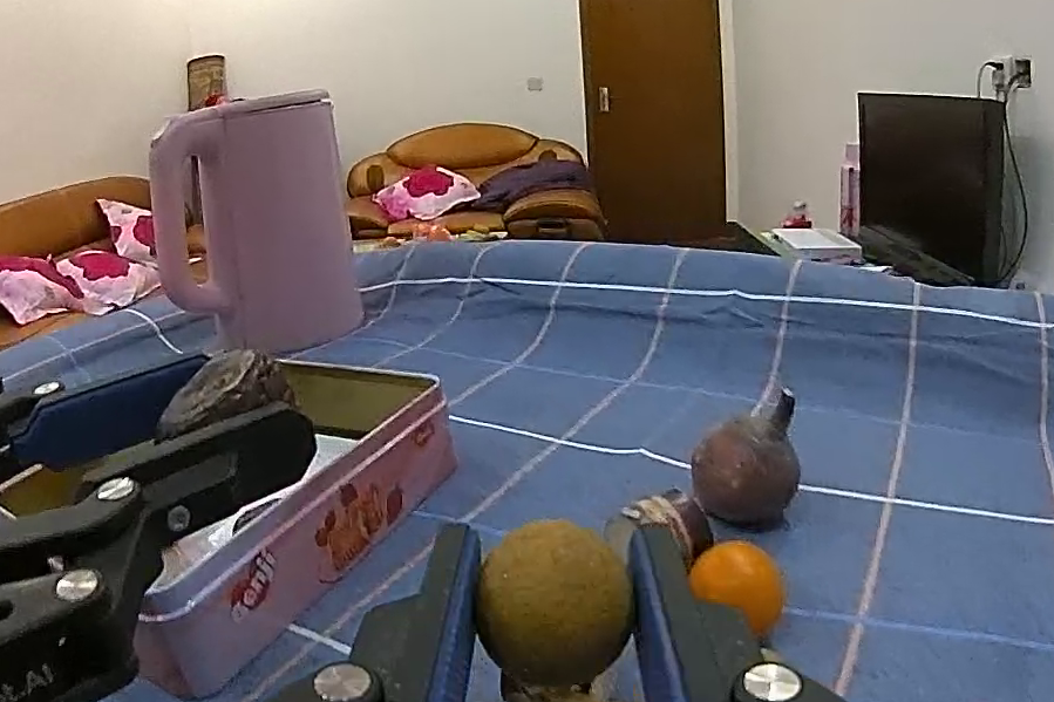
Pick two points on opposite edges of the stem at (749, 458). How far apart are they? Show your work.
Physical size: about 4.7 cm
Edges: (690, 461), (797, 457)
Apparent size = sqrt((797 - 690)^2 + (461 - 457)^2) = 107 px
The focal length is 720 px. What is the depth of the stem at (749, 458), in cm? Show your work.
Distance from the camera = focal length * physical size / apparent size = 720 * 4.7 / 107 = 31.6 cm
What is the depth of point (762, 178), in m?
3.917
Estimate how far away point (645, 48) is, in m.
4.222
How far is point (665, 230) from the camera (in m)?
4.611
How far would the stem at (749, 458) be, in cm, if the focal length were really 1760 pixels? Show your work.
Distance from the camera = focal length * physical size / apparent size = 1760 * 4.7 / 107 = 77.3 cm
